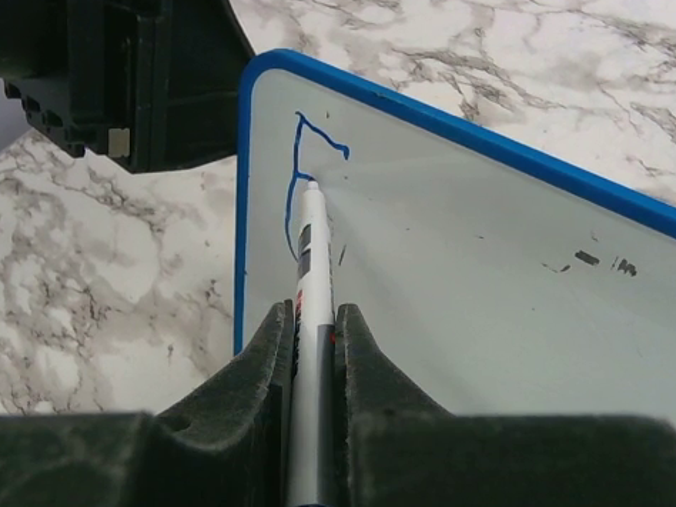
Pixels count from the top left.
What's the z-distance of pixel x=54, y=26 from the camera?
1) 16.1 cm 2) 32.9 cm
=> 1
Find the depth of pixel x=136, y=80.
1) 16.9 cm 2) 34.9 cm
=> 1
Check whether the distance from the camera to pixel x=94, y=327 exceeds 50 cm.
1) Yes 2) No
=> 2
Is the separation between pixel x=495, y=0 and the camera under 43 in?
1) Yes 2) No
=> 1
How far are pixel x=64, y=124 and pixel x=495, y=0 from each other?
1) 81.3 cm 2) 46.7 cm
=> 2
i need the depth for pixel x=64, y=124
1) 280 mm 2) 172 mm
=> 2
